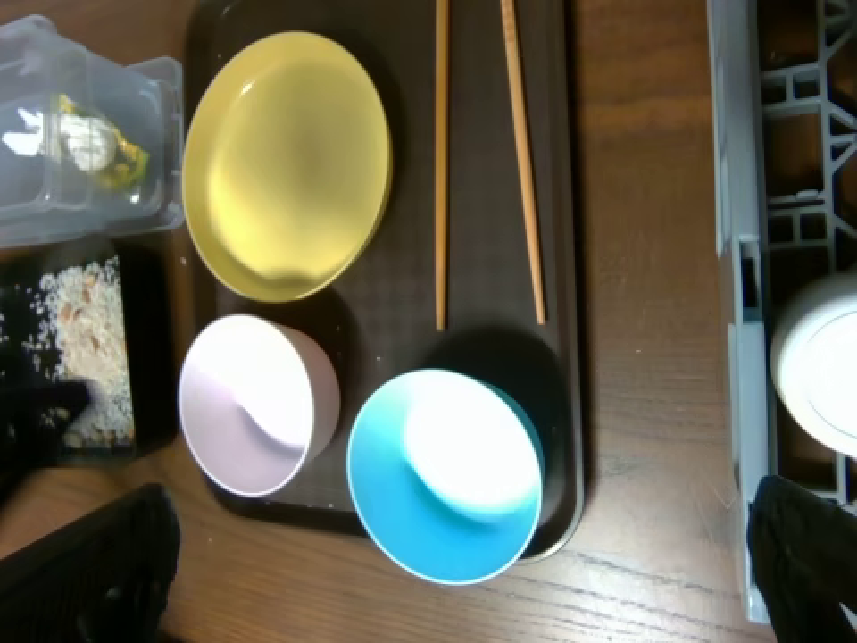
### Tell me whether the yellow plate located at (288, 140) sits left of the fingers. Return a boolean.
true

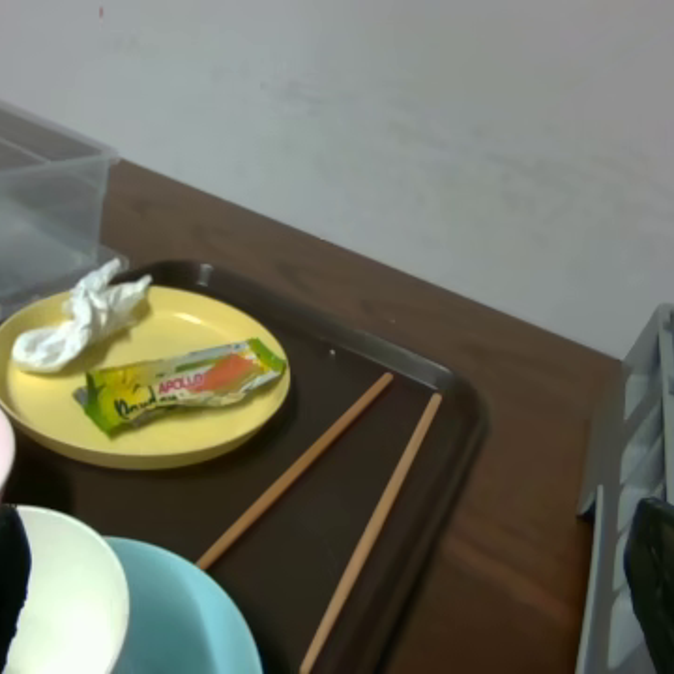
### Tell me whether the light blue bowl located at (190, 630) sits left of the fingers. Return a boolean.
true

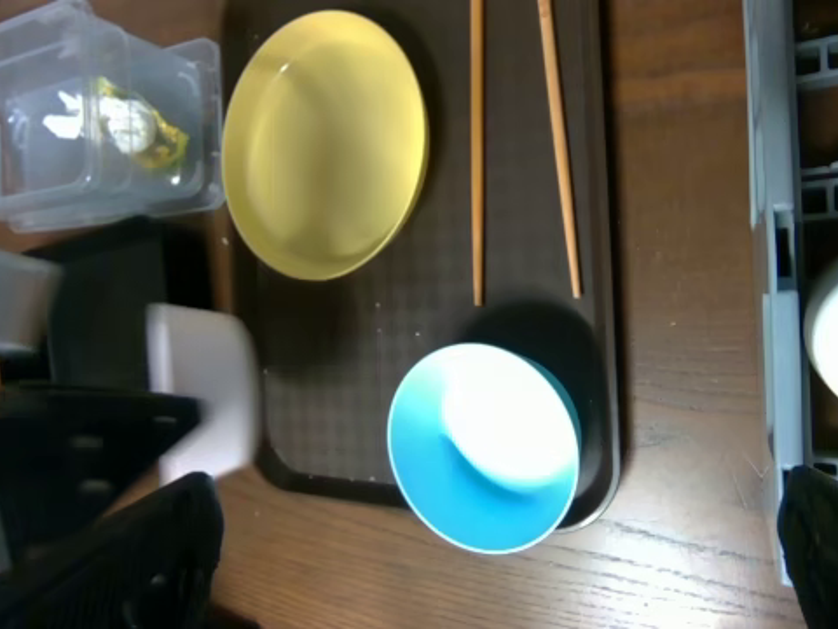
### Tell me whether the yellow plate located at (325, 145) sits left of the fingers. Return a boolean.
true

